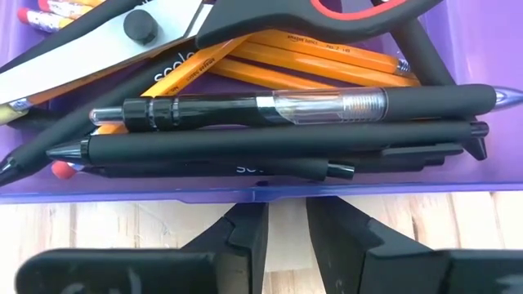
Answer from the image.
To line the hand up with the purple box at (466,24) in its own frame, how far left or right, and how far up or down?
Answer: Right 8.6cm; up 6.8cm.
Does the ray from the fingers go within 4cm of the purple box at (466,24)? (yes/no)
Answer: No.
